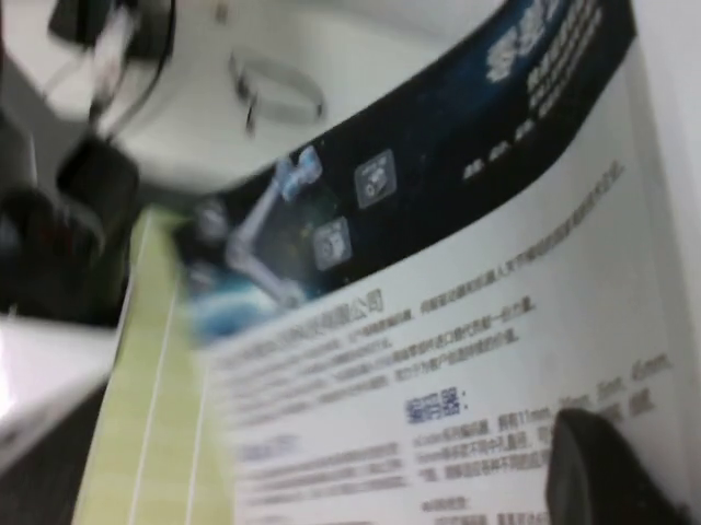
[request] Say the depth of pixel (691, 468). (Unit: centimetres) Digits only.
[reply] 9.3
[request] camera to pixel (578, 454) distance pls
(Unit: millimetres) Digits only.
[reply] 98
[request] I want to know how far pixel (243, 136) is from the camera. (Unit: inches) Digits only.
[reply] 29.8
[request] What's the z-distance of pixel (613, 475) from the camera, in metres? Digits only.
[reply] 0.090
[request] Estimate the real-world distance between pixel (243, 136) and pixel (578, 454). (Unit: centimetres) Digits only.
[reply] 70.0
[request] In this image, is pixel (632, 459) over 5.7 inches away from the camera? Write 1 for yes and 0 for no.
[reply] 0
